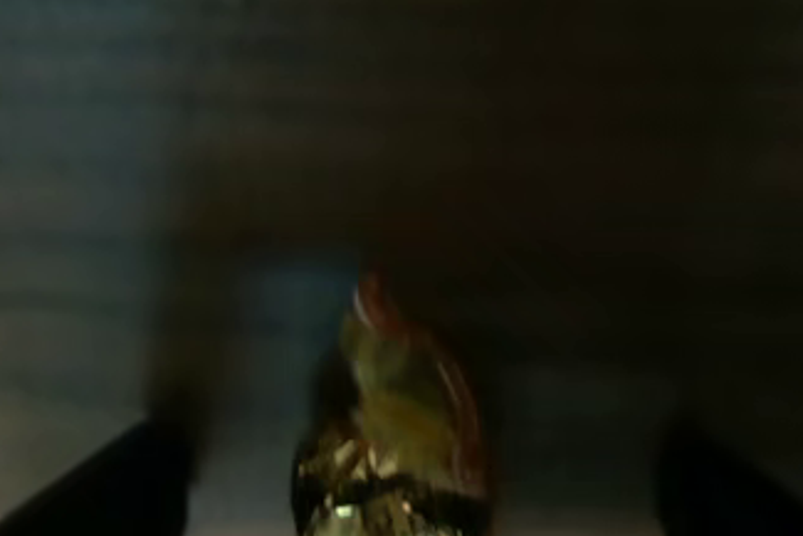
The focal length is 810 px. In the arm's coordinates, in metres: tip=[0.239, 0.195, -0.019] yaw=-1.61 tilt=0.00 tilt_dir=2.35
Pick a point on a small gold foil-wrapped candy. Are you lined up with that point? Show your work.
Small gold foil-wrapped candy: pixel (391, 497)
Where the gripper would land: (435, 428)
Error right in the picture ≈ -0.003 m
Error up in the picture ≈ 0.009 m (measured parallel to the ground, though from here the point appears below the landing spot)
Picture right, in the arm's axes = (cos(yaw), sin(yaw)) = (cos(-1.61), sin(-1.61)) = (-0.039, -0.999)
Picture up, in the arm's axes = (-sin(yaw), cos(yaw)) = (0.999, -0.039)
Move = error right · picture right + error up · picture up = -0.003 · (-0.039, -0.999) + 0.009 · (0.999, -0.039) = (0.009, 0.003) m
Target = tip + move = (0.239, 0.195) + (0.009, 0.003) = (0.248, 0.198) m
Distance to move = √(0.009² + 0.003²) = 0.009 m
Lined up (within 0.02 m)? 0.009 < 0.02, so yes
